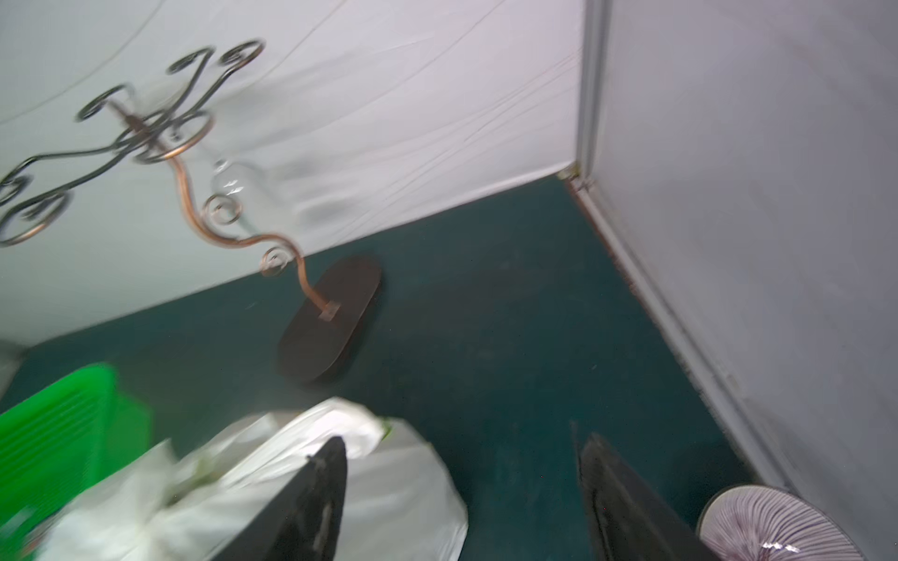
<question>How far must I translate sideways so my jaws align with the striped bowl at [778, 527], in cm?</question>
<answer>Right 26.2 centimetres.</answer>
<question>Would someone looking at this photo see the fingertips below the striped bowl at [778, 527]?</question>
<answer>No.</answer>
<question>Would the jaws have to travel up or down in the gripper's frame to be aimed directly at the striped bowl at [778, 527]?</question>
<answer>Down.</answer>
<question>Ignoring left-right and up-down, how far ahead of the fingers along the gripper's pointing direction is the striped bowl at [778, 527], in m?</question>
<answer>0.085 metres.</answer>
